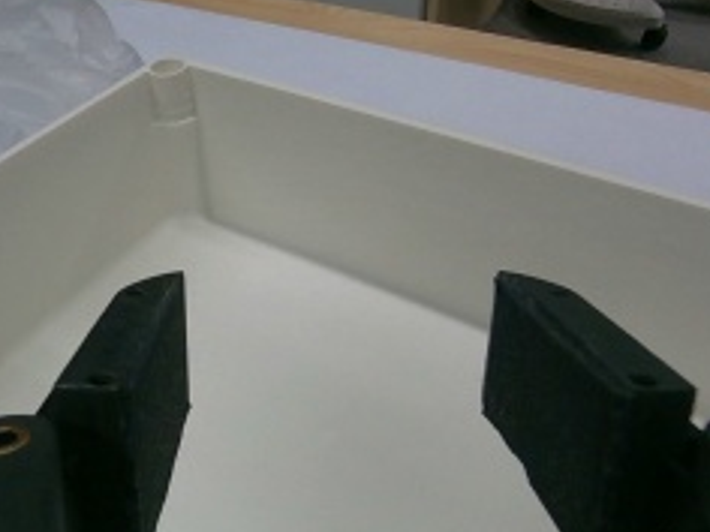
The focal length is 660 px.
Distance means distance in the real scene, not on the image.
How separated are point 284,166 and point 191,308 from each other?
76 mm

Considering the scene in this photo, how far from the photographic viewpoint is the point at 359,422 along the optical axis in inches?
9.69

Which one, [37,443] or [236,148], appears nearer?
[37,443]

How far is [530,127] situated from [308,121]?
178mm

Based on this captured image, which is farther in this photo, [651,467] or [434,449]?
[434,449]

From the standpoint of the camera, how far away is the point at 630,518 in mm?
77

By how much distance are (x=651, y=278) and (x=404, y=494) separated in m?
0.113

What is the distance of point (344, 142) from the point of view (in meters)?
0.271

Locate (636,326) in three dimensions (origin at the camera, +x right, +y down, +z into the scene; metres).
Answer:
(0.101, 0.022, 0.249)

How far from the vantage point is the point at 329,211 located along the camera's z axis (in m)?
0.292

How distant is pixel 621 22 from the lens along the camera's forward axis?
1.799m

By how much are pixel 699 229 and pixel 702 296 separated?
0.080 ft

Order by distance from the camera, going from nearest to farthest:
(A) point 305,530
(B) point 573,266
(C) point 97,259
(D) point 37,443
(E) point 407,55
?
(D) point 37,443
(A) point 305,530
(B) point 573,266
(C) point 97,259
(E) point 407,55

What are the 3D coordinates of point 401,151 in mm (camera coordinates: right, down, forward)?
(17, -45, 260)

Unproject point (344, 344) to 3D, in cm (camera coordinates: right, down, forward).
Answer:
(-0.5, 3.3, 27.4)

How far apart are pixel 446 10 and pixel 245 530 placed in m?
1.572

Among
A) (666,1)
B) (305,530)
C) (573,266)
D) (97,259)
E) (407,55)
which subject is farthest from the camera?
(666,1)

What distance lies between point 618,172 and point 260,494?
0.851ft

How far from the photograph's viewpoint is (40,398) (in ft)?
0.811

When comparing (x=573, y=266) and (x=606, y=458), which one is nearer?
(x=606, y=458)

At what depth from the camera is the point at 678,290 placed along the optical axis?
23.5 cm

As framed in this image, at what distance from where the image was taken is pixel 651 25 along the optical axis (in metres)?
1.791

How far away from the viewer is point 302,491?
0.224 m
